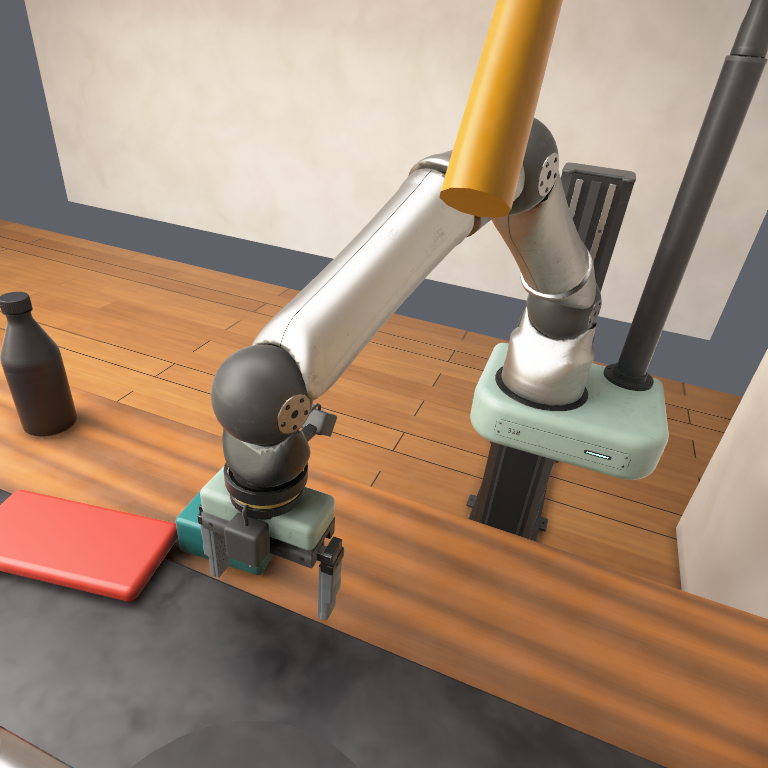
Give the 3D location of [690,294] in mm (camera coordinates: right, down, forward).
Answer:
(1874, -547, 3360)

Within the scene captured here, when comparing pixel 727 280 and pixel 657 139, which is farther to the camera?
pixel 727 280

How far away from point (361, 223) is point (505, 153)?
3.829 m

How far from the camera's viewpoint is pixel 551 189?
58.0 cm

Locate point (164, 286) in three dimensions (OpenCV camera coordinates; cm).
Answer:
(-138.3, -61.4, 346.2)

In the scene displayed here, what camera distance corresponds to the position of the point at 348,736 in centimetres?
46.8

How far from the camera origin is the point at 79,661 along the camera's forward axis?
503 millimetres

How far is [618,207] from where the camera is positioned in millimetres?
928

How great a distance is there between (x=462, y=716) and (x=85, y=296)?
341.2cm

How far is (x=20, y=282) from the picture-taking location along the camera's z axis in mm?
3340

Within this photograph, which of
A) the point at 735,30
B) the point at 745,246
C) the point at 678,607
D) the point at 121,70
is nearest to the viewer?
the point at 678,607

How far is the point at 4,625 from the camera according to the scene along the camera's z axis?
52.7 centimetres

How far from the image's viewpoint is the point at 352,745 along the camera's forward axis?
462mm

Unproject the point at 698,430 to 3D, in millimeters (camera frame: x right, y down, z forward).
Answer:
(1471, 218, 2571)

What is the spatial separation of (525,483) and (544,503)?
0.885 m

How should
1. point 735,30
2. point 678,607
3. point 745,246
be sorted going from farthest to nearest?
point 745,246, point 735,30, point 678,607

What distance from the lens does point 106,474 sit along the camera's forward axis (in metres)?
0.725

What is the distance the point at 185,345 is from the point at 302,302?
2619 mm

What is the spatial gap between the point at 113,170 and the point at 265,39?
1794 mm

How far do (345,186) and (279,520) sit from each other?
12.159 feet

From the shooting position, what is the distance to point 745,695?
538 millimetres

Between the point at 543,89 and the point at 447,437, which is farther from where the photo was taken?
the point at 543,89

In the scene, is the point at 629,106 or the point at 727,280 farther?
the point at 727,280
